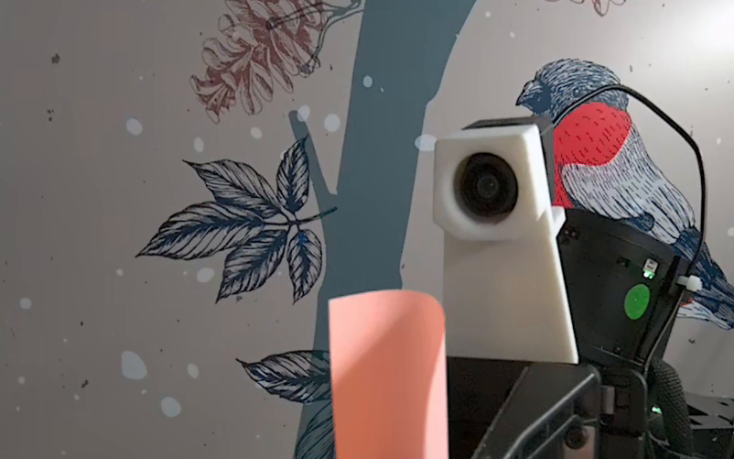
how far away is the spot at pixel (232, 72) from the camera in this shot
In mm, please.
714 mm
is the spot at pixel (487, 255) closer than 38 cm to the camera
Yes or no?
Yes
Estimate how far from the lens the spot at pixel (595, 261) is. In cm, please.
27.0 cm
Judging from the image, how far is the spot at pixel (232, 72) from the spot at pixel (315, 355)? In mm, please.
299 mm
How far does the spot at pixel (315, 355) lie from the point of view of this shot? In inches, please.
28.4 in
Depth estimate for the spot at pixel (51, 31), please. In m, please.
0.735 m
